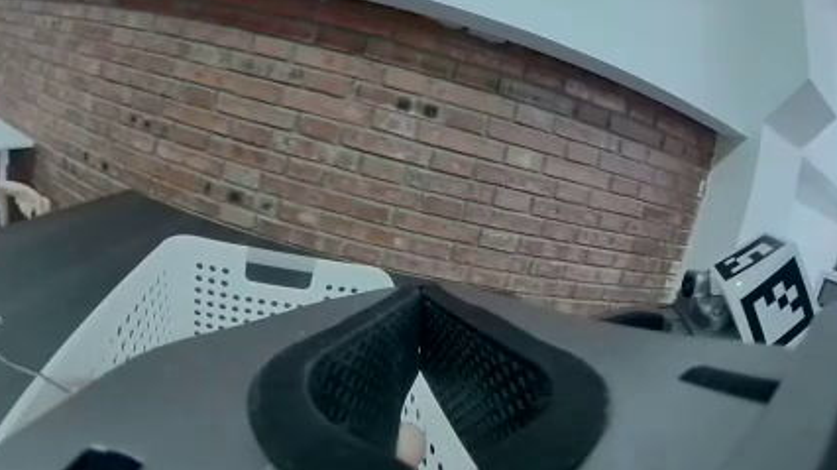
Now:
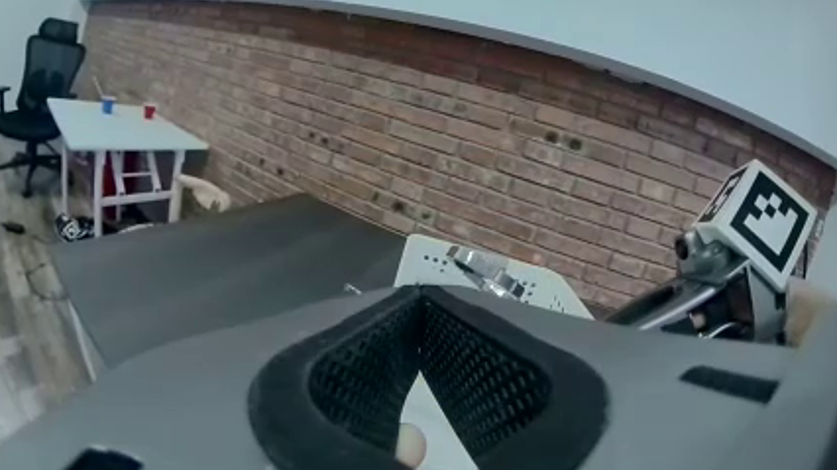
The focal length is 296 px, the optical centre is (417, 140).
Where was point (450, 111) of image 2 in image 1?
[285, 78]
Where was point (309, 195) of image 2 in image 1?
[136, 192]
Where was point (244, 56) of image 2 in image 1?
[67, 29]
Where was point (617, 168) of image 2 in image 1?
[479, 135]
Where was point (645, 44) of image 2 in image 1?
out of view
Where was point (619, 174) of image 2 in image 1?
[482, 142]
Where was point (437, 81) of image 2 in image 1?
[269, 44]
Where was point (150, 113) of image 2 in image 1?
out of view
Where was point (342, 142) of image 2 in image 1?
[166, 124]
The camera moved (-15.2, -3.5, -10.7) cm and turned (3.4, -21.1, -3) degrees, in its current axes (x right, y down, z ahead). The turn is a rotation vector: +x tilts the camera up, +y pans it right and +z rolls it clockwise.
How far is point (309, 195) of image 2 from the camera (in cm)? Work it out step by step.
Same point in image 1: (136, 192)
Lens distortion: too large to triangulate
Estimated depth ≈ 105.4 cm
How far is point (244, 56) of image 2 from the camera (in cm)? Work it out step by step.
Same point in image 1: (67, 29)
Lens distortion: too large to triangulate
Estimated depth ≈ 119.2 cm
